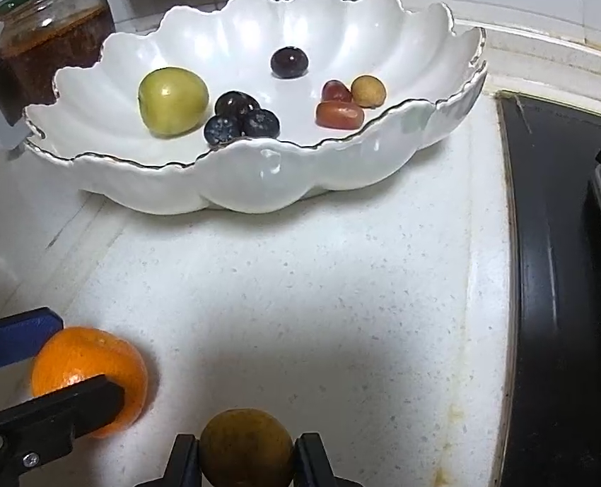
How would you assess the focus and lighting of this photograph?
The scene is adequately lit and mostly clear, with slight softness and some glare on the glossy surfaces.
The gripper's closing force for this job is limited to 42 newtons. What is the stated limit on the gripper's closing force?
The closing force is limited to 42 newtons.
how far away is the bowl at (404, 150) from the camera in this shot
Reply in plain English.
The bowl at (404, 150) is at a depth of 18.1 centimeters.
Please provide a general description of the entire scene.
A white, wavy-edged bowl holding several small fruits, including a green one and some dark ones, stands on a pale speckled counter. In the foreground, two dark grippers are positioned around an orange fruit and a round brownish fruit. A black panel lies along the right side, and part of a jar with dark reddish-brown contents is visible at the upper left.
Camera distance of the green fruit at (171, 99)? Reply in plain English.
The camera sees the green fruit at (171, 99) at a depth of 26.1 centimeters.
Depth of the spot at pixel (584, 142) from the viewer? Reply in plain English.
Along the camera's viewing axis, the spot at pixel (584, 142) is 25.3 centimeters out.
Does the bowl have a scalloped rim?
Yes, it does.
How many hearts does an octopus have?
Three hearts.
